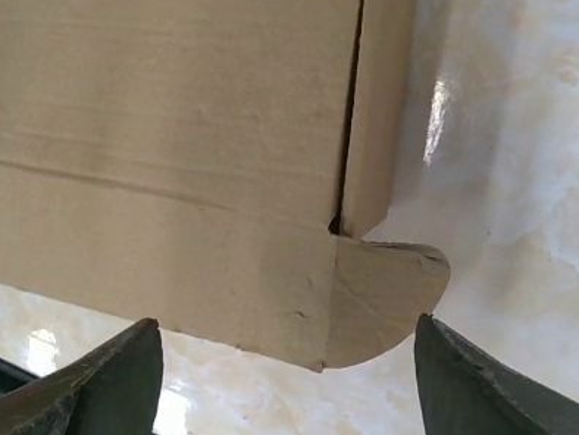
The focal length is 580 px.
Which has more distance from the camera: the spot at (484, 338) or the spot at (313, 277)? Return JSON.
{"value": "spot at (484, 338)"}
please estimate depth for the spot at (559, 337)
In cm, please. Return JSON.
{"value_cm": 21.0}
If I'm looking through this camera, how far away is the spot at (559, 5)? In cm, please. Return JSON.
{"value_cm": 19.3}
